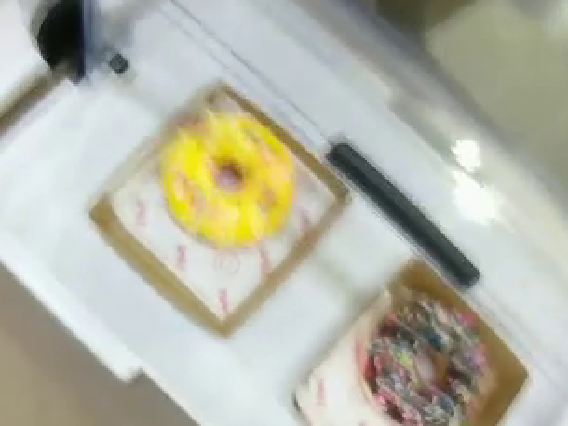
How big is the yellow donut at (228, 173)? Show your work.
Actual size ≈ 9.3 cm
Opposite edges: (162, 180), (295, 180)
Apparent size = 295 - 162 = 133 px
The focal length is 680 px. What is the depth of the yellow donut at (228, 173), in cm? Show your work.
Depth = focal length · actual size / apparent size = 680 · 9.3 / 133 = 47.5 cm
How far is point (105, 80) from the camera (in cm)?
47.6
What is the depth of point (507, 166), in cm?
33.6
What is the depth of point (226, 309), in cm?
47.7
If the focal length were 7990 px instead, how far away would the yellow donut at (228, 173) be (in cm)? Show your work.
Depth = focal length · actual size / apparent size = 7990 · 9.3 / 133 = 558.7 cm
